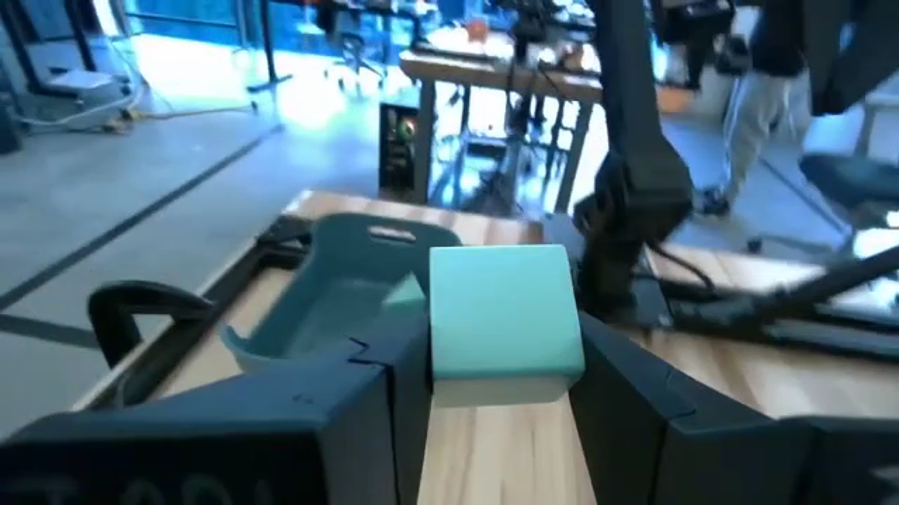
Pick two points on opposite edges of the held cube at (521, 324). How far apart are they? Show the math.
Real size: about 3.1 cm
Endpoints: (430, 328), (579, 322)
Size in the image = sqrt((579 - 430)^2 + (328 - 322)^2) = 149 px
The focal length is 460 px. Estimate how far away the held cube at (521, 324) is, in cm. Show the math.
Distance = focal length * real size / size in the image = 460 * 3.1 / 149 = 9.6 cm
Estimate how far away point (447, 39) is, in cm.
198.1
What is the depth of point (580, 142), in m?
1.640
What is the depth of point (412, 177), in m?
2.445
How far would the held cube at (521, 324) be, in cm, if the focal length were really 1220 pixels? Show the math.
Distance = focal length * real size / size in the image = 1220 * 3.1 / 149 = 25.4 cm
